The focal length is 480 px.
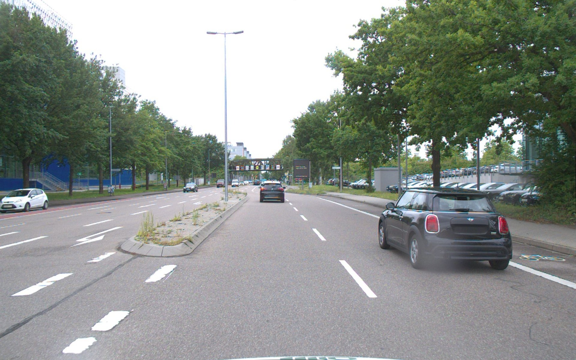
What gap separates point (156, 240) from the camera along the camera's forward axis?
10420mm

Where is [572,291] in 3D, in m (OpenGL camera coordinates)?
(4.13, -1.60, -7.14)

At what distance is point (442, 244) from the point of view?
777 centimetres

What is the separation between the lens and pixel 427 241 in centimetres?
817

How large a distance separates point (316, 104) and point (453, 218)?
64.2 metres

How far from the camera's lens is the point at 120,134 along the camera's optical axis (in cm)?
6400

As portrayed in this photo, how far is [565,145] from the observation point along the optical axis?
18.7m

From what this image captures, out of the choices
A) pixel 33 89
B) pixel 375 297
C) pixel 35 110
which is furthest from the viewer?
pixel 35 110

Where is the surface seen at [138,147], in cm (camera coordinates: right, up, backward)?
(-2064, 374, -6498)

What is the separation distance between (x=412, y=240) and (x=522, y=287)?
2.20 metres

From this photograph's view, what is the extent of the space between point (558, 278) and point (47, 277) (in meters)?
8.36

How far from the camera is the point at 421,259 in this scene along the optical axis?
837 cm

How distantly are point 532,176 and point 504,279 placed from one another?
11.5 meters

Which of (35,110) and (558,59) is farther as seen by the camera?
(35,110)

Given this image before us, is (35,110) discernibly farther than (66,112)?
No

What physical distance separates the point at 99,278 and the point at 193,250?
9.31ft

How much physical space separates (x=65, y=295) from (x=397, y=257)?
20.9ft

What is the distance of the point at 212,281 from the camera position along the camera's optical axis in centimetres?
728

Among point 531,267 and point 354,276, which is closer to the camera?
point 354,276

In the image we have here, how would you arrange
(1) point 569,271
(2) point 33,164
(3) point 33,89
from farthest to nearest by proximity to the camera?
(2) point 33,164
(3) point 33,89
(1) point 569,271

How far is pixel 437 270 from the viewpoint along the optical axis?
8.50 meters

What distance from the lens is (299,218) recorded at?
64.3 ft

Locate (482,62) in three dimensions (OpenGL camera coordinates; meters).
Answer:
(7.71, 4.43, -19.71)
